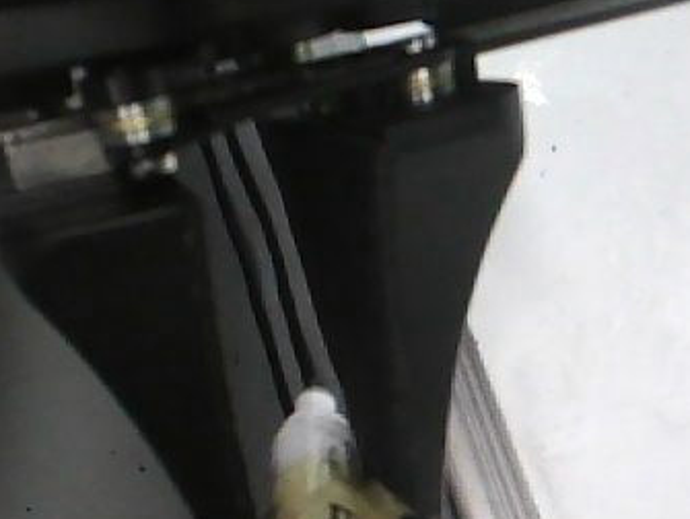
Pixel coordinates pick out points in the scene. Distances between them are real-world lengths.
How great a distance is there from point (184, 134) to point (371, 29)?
0.084 ft

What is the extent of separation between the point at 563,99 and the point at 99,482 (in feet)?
3.051

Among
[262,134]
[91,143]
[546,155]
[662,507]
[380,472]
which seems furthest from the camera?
[546,155]

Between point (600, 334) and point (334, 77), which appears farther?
point (600, 334)

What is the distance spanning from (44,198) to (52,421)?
42.88 inches

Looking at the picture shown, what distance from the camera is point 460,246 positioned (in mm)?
133

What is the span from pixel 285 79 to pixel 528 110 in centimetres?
20.0

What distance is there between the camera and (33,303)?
111 mm

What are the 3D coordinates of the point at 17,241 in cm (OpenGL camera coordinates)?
(-3.4, 0.2, -10.6)

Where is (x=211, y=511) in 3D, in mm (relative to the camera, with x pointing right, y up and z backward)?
(-18, -34, -132)

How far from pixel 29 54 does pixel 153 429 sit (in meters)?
0.046

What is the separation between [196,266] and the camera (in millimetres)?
115

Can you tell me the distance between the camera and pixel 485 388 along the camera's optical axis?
28.4 centimetres

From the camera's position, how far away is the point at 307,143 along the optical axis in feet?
0.474

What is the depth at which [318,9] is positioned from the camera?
0.360 feet

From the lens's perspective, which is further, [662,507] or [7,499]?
[7,499]

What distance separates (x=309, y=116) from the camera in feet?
0.467

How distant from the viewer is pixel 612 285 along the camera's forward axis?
27.6 centimetres

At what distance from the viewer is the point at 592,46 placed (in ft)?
0.986

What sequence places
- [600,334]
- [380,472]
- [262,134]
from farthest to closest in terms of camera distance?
[600,334] → [262,134] → [380,472]

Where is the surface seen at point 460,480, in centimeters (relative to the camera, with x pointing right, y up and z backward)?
(3.2, -6.1, -27.5)
